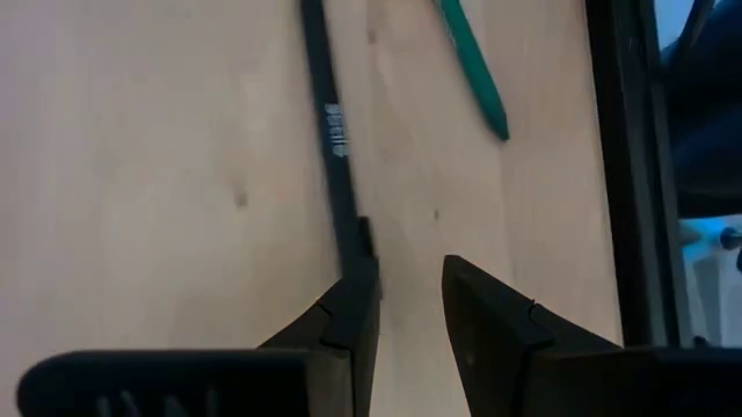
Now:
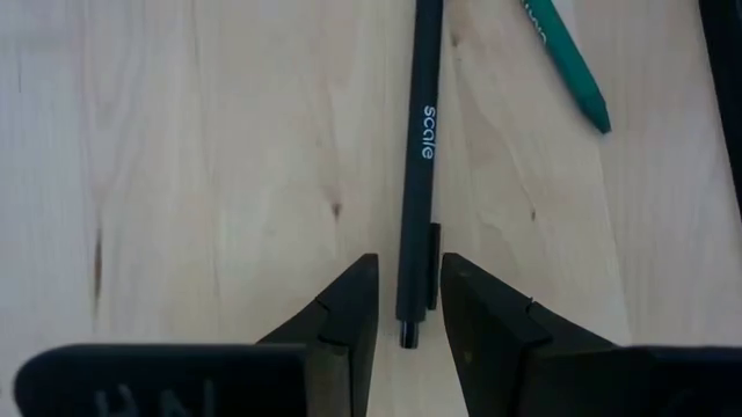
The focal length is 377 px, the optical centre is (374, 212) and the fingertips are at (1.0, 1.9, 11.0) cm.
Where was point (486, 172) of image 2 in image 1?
[394, 170]
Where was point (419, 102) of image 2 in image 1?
[322, 100]
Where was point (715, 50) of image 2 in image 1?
[599, 74]
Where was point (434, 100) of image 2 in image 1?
[335, 99]
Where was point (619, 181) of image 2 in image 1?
[514, 186]
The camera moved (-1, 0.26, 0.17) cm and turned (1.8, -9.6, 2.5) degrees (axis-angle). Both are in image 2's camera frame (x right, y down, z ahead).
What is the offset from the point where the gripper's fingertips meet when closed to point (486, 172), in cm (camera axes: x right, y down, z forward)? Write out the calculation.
Same point in image 1: (394, 170)
Lens distortion: small
With the camera's turn undone = (394, 170) rotated by (-1.8, 9.6, -2.5) degrees = (457, 179)
Disparity in x = 457 - 486 = -29 px
Pixels from centre = 457 - 374 = 83 px
Depth = (focal length · move right - pixels from centre · move ahead) / disparity = (377 · (-1) - 83 · 0.17) / (-29) = (-377 - 14.11) / (-29) = -391.11 / (-29) = 13.5 cm
Right of the camera = (x - centre x) · depth / focal length = (486 - 374) · 13.5 / 377 = 4.0 cm
Down from the camera = (y - centre y) · depth / focal length = (172 - 212) · 13.5 / 377 = -1.4 cm
Offset = (right, down, depth) - fingertips = (4.0, -1.4, 13.5) - (1.0, 1.9, 11.0) = (3.0, -3.3, 2.5) cm
Would the fingertips close on that exact spot? no
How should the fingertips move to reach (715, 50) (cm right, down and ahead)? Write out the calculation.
Same point in image 1: (599, 74)
Lens distortion: small
With the camera's turn undone = (599, 74) rotated by (-1.8, 9.6, -2.5) degrees = (684, 59)
Disparity in x = 684 - 715 = -31 px
Pixels from centre = 684 - 374 = 310 px
Depth = (focal length · move right - pixels from centre · move ahead) / disparity = (377 · (-1) - 310 · 0.17) / (-31) = (-377 - 52.7) / (-31) = -429.7 / (-31) = 13.9 cm
Right of the camera ≈ 12.7 cm
Down from the camera ≈ -6.1 cm
Offset = (right, down, depth) - fingertips = (12.7, -6.1, 13.9) - (1.0, 1.9, 11.0) = (11.7, -8.0, 2.9) cm
Would the fingertips close on that exact spot? no
